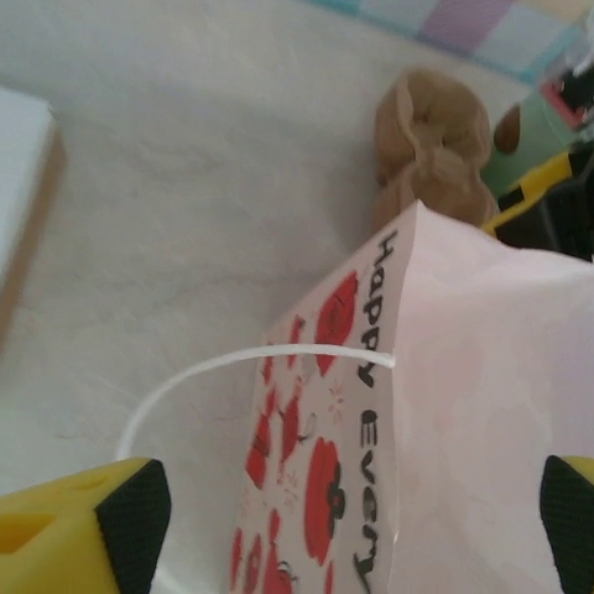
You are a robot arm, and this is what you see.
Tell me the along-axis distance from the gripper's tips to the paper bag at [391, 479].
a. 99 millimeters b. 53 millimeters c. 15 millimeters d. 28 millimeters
b. 53 millimeters
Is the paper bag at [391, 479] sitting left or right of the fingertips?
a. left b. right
b. right
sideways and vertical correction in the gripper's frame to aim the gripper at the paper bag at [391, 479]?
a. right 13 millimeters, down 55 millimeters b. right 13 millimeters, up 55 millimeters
a. right 13 millimeters, down 55 millimeters
